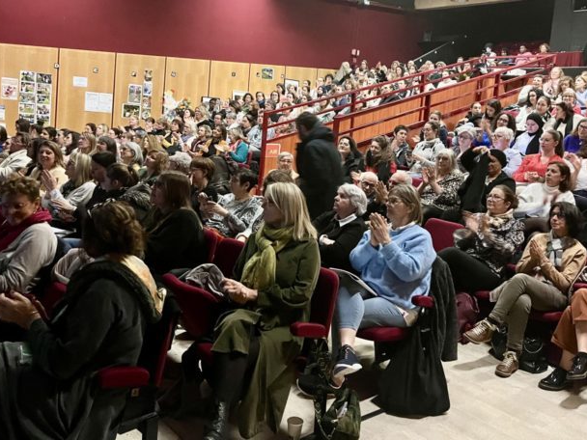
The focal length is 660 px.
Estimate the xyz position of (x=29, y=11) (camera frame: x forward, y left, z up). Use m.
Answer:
(12.04, 4.78, 3.78)

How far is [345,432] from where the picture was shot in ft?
9.28

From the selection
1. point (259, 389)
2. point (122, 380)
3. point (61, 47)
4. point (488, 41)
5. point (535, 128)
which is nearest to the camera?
point (122, 380)

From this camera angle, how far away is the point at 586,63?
11.5 meters

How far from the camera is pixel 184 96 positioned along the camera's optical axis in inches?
551

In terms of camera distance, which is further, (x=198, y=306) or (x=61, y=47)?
(x=61, y=47)

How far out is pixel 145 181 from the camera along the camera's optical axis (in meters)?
5.38

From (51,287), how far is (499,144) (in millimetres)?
4935

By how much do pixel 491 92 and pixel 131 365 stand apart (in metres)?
9.56

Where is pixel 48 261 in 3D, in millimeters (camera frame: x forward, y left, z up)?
(2968, 1093, -183)

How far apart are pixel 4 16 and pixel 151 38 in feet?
9.16

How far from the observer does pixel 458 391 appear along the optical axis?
363 centimetres

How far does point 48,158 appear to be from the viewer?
5.25 meters

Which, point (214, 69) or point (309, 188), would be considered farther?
point (214, 69)

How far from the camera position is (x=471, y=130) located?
651 cm

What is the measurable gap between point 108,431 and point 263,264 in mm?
968

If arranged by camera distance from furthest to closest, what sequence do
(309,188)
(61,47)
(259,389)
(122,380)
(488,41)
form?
(488,41) > (61,47) > (309,188) > (259,389) > (122,380)

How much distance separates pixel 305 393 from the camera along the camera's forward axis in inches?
127

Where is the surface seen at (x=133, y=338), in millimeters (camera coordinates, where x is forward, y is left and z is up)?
(2246, 540, -400)

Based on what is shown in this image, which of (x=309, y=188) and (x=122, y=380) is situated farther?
(x=309, y=188)

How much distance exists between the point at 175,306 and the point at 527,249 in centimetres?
260

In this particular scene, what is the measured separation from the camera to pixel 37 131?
8.44m

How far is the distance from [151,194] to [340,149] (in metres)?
3.57
